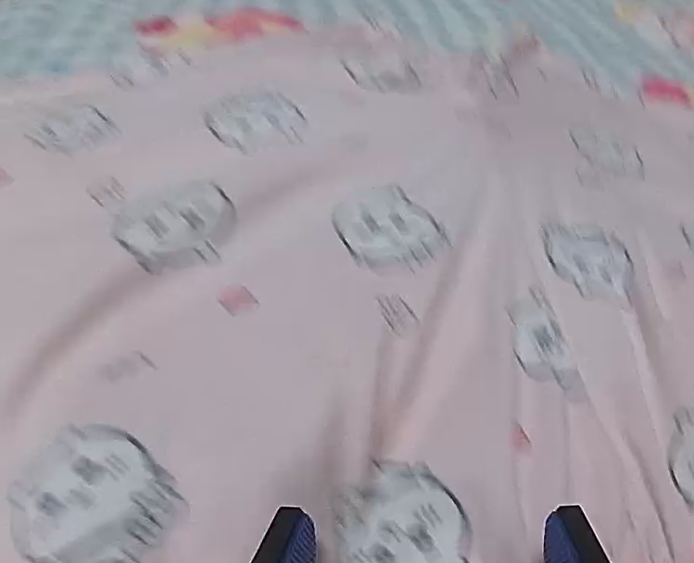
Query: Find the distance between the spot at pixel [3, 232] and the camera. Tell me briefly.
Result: Around 18.7 cm.
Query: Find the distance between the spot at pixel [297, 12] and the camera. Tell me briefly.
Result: Around 31.7 cm.
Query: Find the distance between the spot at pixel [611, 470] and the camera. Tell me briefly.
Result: Around 13.2 cm.
